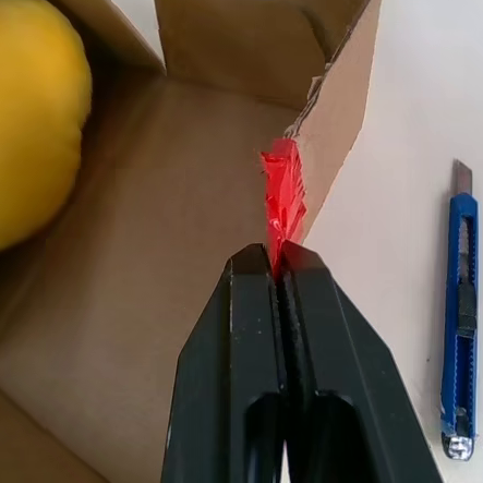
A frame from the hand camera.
1. What does the blue cutter measure lengthwise?
A) 133 millimetres
B) 77 millimetres
C) 398 millimetres
D) 230 millimetres
A) 133 millimetres
2. Which would the camera see as farther away: the box or the red tape?
A) the box
B) the red tape
A) the box
